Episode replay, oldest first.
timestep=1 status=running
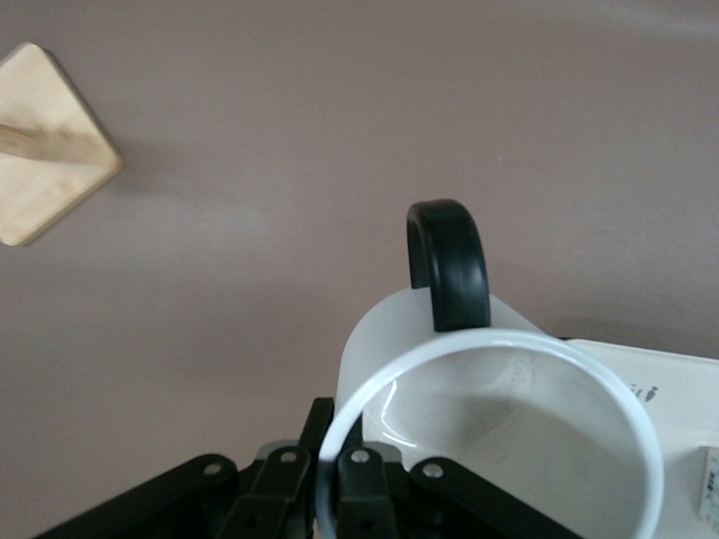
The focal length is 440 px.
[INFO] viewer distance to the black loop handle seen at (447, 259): 12 cm
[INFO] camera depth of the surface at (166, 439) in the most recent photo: 47 cm
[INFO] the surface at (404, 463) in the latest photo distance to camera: 20 cm
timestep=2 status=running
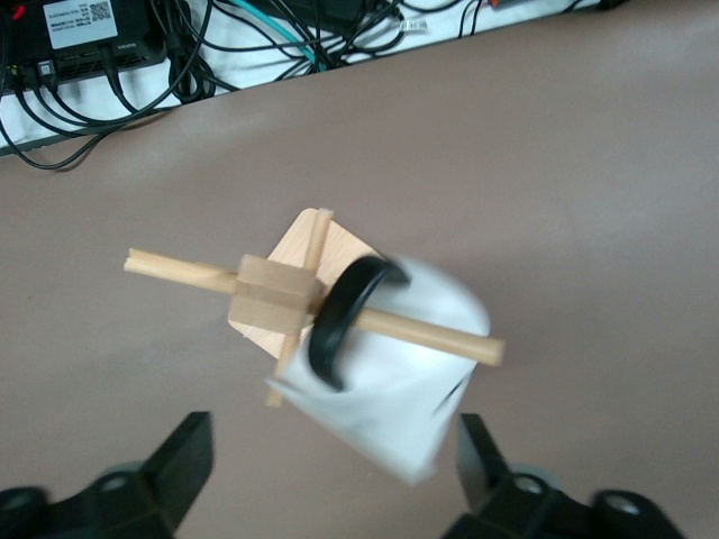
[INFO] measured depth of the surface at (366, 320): 18 cm
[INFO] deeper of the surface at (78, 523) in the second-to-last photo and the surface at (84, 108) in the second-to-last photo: the surface at (84, 108) in the second-to-last photo
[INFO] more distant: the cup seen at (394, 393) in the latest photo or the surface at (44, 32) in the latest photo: the surface at (44, 32) in the latest photo
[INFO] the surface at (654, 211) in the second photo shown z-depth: 51 cm
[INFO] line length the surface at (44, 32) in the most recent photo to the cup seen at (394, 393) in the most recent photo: 59 cm
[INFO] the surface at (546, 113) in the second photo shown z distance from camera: 52 cm
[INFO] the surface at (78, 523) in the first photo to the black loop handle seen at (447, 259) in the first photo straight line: 11 cm
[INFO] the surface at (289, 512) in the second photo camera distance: 48 cm
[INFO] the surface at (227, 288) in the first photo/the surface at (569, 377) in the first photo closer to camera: the surface at (569, 377) in the first photo
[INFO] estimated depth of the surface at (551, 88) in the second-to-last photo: 42 cm
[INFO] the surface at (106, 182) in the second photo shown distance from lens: 50 cm
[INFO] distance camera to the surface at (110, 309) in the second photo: 49 cm
